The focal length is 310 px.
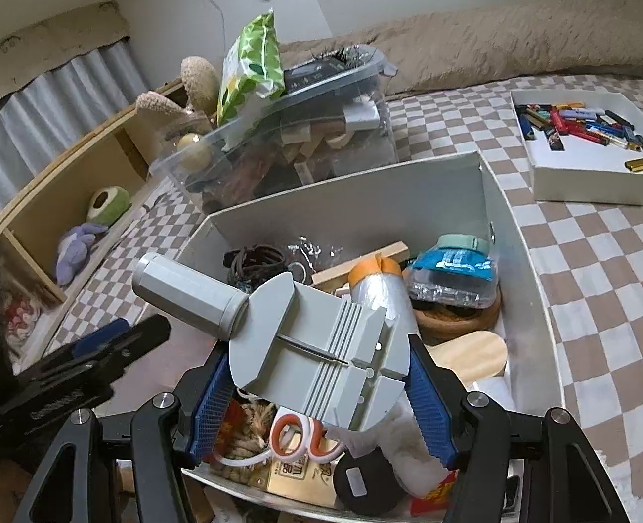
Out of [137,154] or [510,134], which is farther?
[137,154]

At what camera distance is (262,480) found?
0.182m

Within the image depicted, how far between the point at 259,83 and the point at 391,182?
184 millimetres

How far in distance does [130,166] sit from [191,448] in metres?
1.259

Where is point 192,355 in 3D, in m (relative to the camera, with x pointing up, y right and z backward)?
(-0.100, -0.137, -0.293)

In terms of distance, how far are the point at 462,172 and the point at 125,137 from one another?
4.001ft

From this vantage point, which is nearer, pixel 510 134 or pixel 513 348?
pixel 513 348

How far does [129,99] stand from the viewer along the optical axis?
3.334ft

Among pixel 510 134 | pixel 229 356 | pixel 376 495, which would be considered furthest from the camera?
pixel 510 134

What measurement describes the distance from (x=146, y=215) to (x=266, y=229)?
61.3 centimetres

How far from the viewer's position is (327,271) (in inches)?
11.46

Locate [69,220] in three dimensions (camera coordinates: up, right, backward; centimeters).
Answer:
(13.2, -81.4, -72.9)

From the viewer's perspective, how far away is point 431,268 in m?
0.210

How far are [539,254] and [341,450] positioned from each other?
10.30 inches

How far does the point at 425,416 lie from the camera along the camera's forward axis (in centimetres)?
8.3

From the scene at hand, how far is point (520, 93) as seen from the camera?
0.434 meters

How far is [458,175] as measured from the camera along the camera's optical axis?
0.794 feet

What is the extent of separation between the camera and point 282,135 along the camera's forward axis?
37.9 cm

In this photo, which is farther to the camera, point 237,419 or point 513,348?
point 237,419

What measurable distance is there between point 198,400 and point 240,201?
406mm

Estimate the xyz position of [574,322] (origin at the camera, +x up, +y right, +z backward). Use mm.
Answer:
(-52, 215, -190)

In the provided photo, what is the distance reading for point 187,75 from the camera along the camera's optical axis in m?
0.342

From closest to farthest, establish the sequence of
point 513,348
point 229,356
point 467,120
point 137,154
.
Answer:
point 229,356 < point 513,348 < point 467,120 < point 137,154
